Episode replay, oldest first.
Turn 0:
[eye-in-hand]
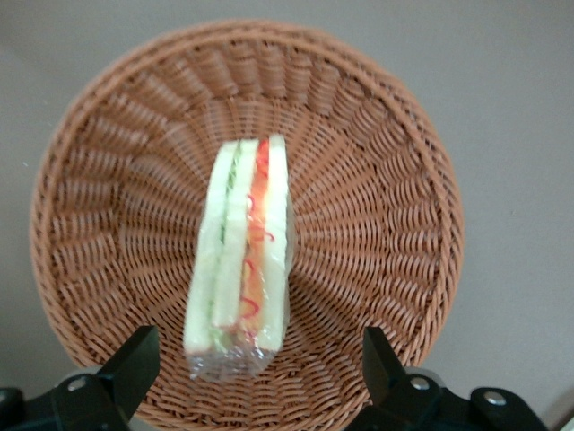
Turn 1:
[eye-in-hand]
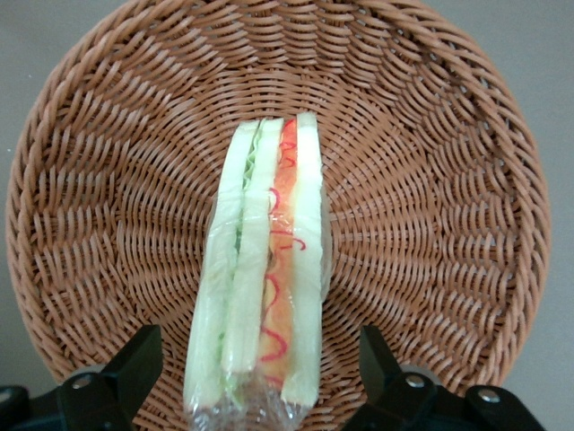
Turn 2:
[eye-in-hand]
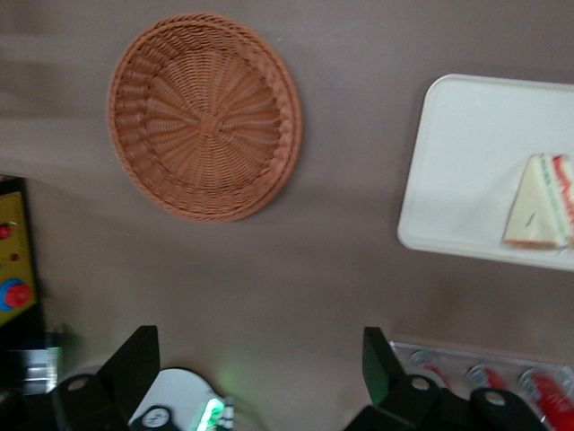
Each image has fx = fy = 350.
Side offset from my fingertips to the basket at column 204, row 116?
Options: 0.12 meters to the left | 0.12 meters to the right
0.12 meters to the left
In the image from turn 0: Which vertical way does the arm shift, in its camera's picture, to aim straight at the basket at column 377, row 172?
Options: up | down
up
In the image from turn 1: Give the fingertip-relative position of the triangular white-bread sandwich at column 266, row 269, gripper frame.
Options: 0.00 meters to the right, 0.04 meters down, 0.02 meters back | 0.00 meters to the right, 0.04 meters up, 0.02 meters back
0.00 meters to the right, 0.04 meters up, 0.02 meters back
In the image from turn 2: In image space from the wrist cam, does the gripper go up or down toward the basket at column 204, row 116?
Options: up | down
up
